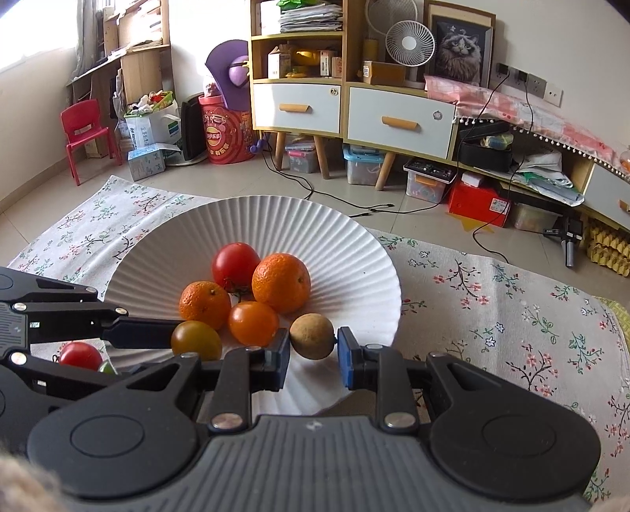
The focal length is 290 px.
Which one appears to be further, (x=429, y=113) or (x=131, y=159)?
(x=131, y=159)

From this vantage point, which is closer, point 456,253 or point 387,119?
point 456,253

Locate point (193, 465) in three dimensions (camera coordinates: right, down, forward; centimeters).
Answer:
(-2.1, 3.5, 3.9)

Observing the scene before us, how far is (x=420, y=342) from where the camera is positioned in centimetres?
19.5

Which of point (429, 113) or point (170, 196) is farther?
point (429, 113)

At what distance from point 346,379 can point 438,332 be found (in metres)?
0.128

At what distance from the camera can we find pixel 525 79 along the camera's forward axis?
713mm

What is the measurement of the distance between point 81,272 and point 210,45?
1520mm

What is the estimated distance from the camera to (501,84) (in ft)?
2.541

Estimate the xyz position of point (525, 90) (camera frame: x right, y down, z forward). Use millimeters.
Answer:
(808, -670, 734)

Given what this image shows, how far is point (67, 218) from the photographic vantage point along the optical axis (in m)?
0.344

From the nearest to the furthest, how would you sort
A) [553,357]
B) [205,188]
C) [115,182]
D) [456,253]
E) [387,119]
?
[553,357] → [456,253] → [115,182] → [387,119] → [205,188]

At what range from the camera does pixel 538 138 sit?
69.7cm

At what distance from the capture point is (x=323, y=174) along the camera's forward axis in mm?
1142

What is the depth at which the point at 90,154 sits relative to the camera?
167.4 centimetres

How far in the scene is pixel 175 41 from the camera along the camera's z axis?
3.882 feet

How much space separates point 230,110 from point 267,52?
1.050ft

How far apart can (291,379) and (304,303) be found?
60 millimetres

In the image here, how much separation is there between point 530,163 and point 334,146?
29.81 inches

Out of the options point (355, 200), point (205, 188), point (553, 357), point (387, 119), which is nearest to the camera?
point (553, 357)

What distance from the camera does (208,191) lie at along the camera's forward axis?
1101 mm

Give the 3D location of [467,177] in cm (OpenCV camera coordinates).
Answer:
(54.2, -31.5, 89.0)

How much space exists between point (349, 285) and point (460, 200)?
0.911 meters
